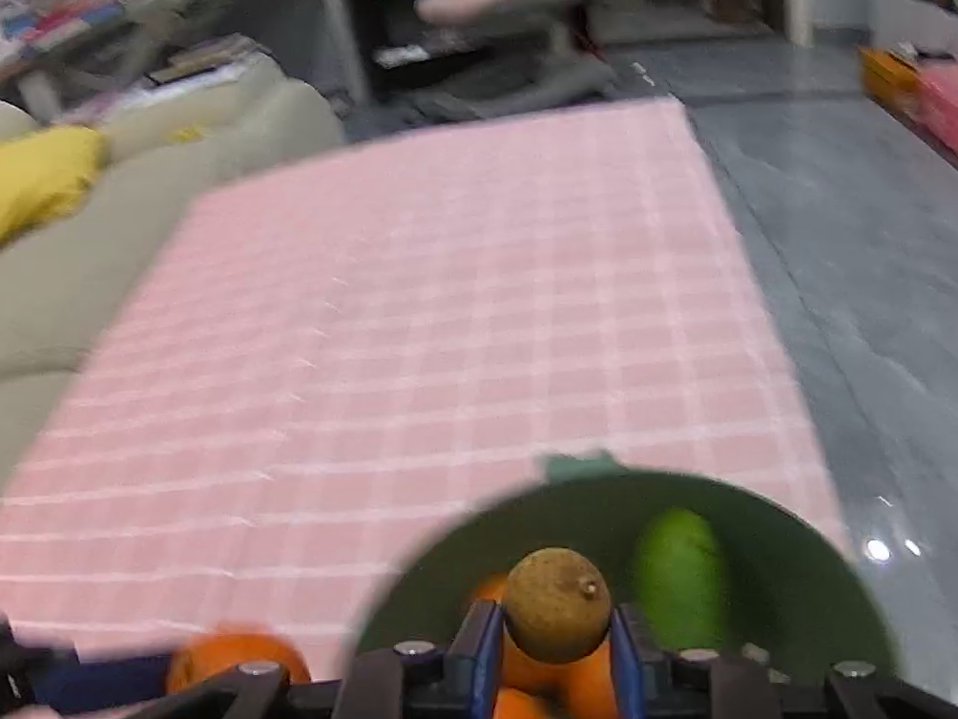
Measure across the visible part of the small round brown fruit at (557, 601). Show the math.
True size: about 2.3 cm
Endpoints: (557, 548), (557, 664)
Size in pixels = 664 - 548 = 116 px
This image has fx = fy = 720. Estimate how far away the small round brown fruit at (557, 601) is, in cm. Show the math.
Distance from the camera = focal length * true size / size in pixels = 720 * 2.3 / 116 = 14.3 cm
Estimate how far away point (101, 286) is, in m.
0.733
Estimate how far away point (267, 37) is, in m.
2.209
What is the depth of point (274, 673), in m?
0.090
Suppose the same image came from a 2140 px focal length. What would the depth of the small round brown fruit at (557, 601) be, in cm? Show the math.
Distance from the camera = focal length * true size / size in pixels = 2140 * 2.3 / 116 = 42.4 cm
